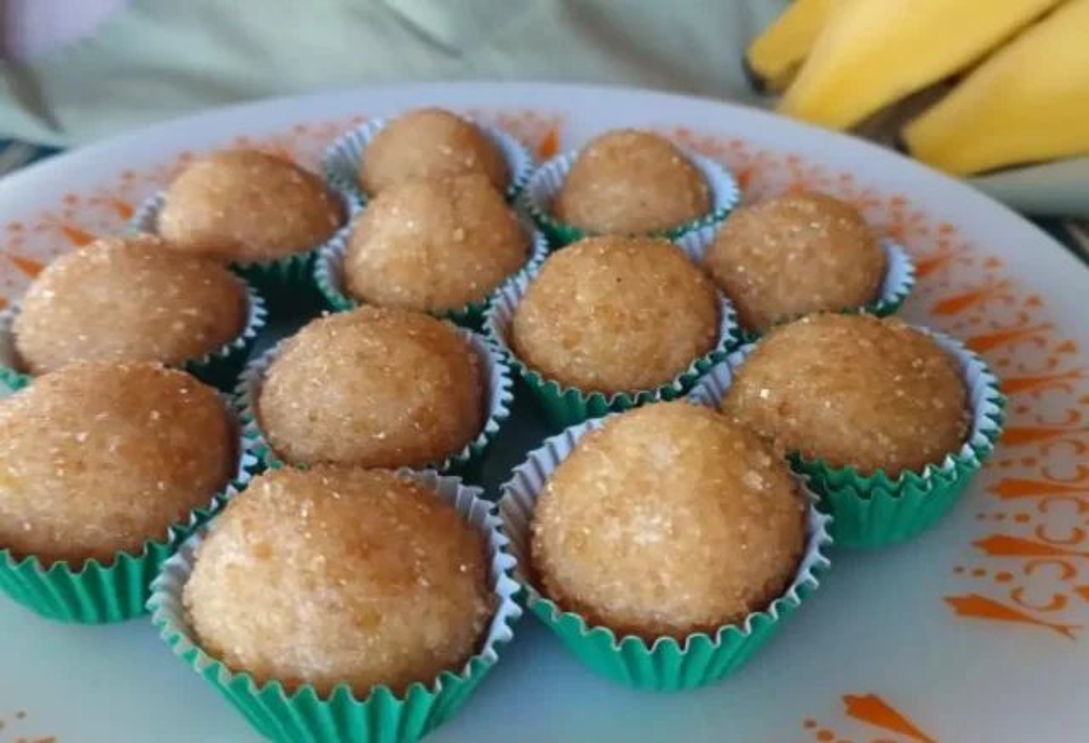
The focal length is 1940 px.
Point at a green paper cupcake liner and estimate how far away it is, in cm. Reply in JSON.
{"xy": [632, 648], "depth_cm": 21.1}
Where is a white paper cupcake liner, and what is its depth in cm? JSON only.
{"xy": [342, 701], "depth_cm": 20.3}
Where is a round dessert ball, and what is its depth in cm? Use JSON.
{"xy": [341, 582], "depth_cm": 20.5}
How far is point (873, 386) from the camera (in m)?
0.234
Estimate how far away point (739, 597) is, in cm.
21.3
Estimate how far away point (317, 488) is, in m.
0.214
